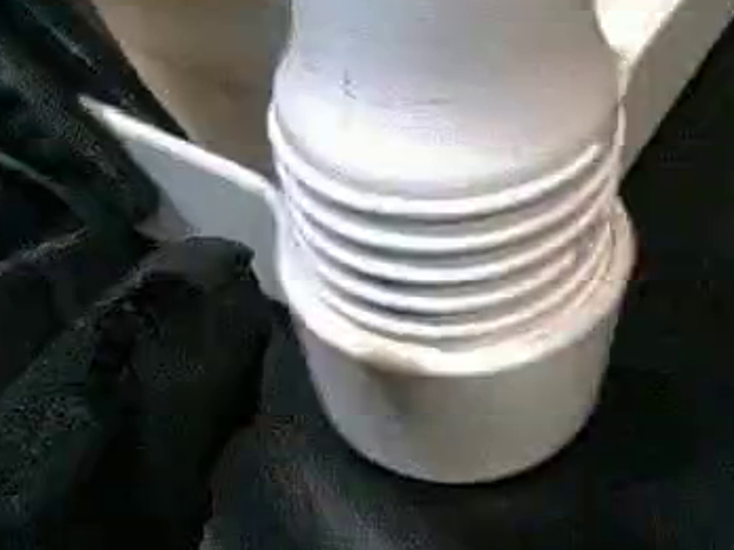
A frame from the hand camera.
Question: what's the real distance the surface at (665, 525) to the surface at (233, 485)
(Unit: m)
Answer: 0.088

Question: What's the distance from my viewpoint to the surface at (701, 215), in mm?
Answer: 214

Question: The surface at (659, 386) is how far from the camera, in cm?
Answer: 18.2

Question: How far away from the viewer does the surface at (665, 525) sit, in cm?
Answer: 16.1

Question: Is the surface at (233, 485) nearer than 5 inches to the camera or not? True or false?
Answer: False.

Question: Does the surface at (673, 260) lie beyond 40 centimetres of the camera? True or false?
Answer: False.

